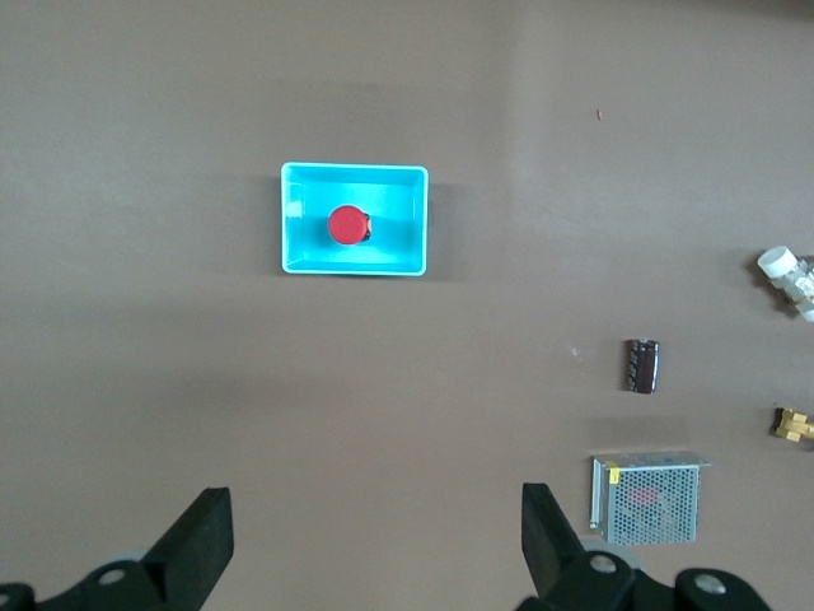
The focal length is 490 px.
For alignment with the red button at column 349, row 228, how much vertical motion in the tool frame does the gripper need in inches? up by 4.5 in
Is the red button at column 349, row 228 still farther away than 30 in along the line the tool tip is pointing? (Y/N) N
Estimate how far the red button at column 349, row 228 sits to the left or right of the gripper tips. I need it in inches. left by 2.0 in
